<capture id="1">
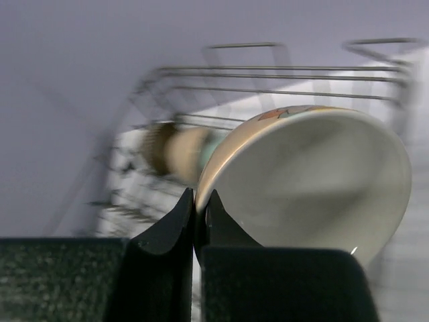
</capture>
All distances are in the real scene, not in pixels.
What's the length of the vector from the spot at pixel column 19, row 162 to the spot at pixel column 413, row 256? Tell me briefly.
72.5 centimetres or so.
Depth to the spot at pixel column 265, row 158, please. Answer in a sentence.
It's about 16.1 centimetres away.
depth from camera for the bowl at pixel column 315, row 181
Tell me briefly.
Around 17.0 centimetres.
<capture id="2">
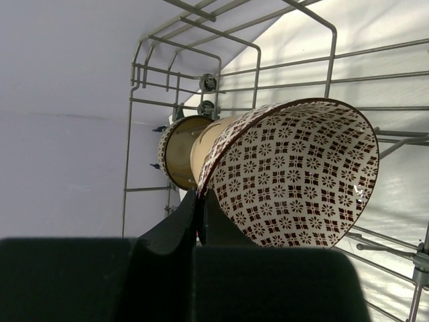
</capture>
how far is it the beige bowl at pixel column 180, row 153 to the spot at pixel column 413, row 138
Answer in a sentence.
I get 25.4 centimetres.
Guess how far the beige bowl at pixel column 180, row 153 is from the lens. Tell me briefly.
Close to 35.5 centimetres.
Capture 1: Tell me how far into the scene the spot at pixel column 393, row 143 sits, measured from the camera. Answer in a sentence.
That's 13.1 centimetres.
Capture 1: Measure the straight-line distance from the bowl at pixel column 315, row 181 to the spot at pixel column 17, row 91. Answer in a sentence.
It comes to 66.0 centimetres.
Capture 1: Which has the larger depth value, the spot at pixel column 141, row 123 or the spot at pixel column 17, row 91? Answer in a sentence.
The spot at pixel column 141, row 123 lies farther out.
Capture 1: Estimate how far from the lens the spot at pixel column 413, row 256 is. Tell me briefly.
Roughly 38.0 centimetres from the viewpoint.
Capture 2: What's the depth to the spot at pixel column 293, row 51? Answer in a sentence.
The camera is 34.7 centimetres from the spot at pixel column 293, row 51.
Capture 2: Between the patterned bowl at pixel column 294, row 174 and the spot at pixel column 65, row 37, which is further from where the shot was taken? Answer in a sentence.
The spot at pixel column 65, row 37 is further away.
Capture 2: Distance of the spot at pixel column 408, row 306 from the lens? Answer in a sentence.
It's 23.3 centimetres away.
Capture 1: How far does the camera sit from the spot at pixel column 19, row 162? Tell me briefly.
About 53.7 centimetres.
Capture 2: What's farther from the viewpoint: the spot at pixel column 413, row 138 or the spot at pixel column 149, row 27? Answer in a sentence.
The spot at pixel column 149, row 27 is the more distant one.
